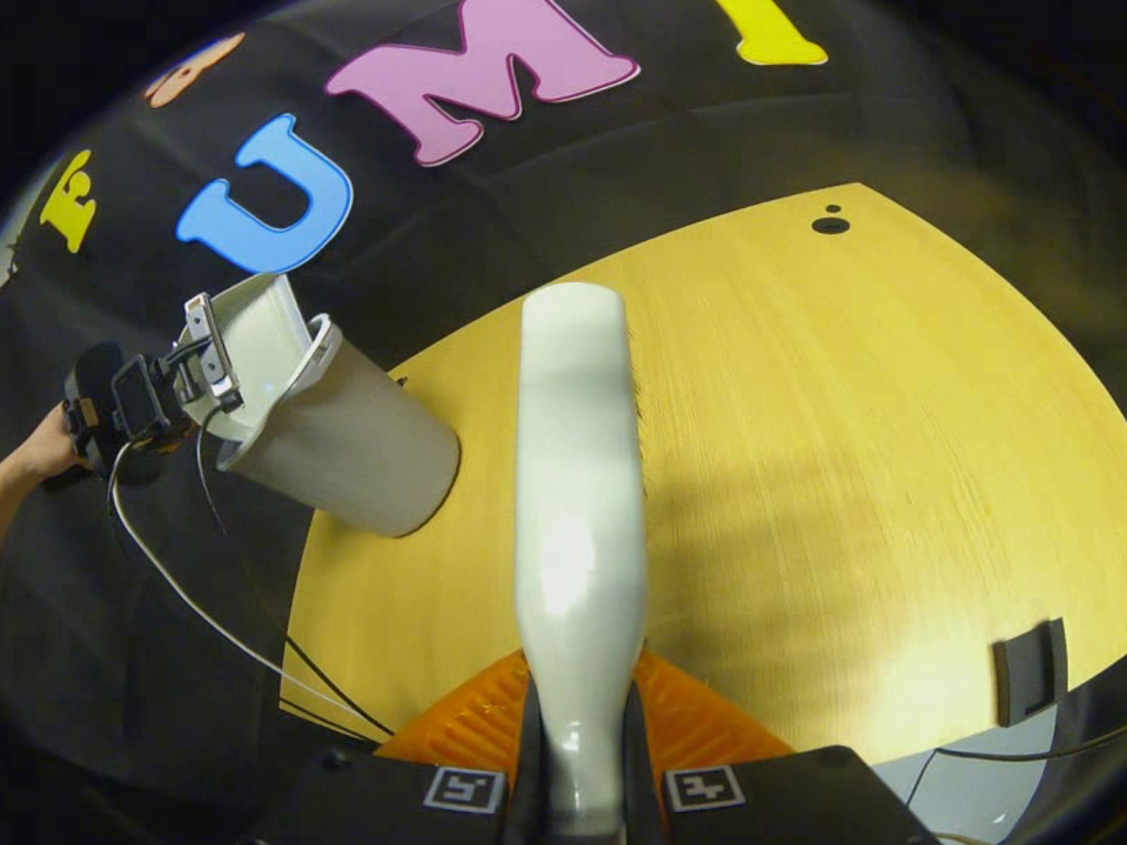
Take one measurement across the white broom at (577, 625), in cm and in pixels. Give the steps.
Real span ≈ 3.0 cm
Edges: (518, 625), (642, 625)
Span in pixels = 642 - 518 = 124 px
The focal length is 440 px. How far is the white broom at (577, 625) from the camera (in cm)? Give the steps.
Distance from the camera = focal length · real span / span in pixels = 440 · 3.0 / 124 = 10.6 cm
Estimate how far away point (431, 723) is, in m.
0.092
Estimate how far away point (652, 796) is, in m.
0.062
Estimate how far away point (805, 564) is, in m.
0.270
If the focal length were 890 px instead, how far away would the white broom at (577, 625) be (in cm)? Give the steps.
Distance from the camera = focal length · real span / span in pixels = 890 · 3.0 / 124 = 21.5 cm
